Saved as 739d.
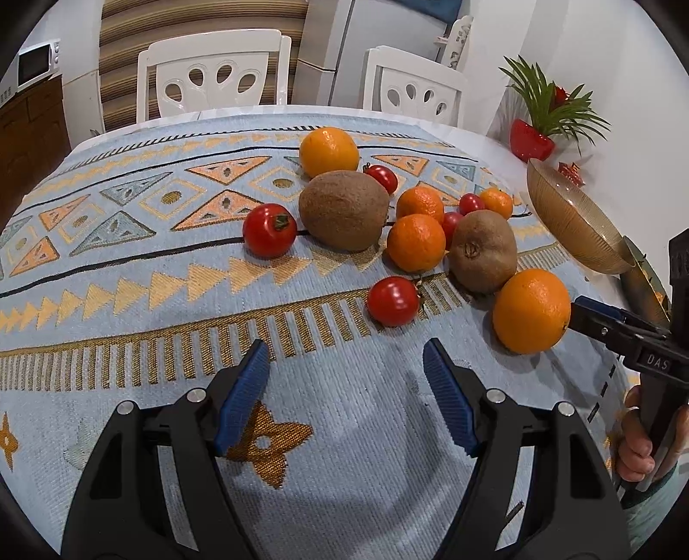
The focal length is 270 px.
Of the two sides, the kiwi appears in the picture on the right.
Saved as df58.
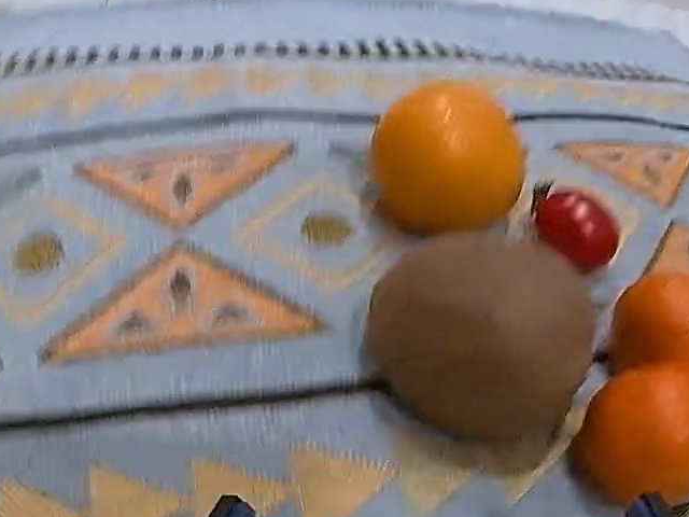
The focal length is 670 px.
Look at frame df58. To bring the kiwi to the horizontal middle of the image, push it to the left.
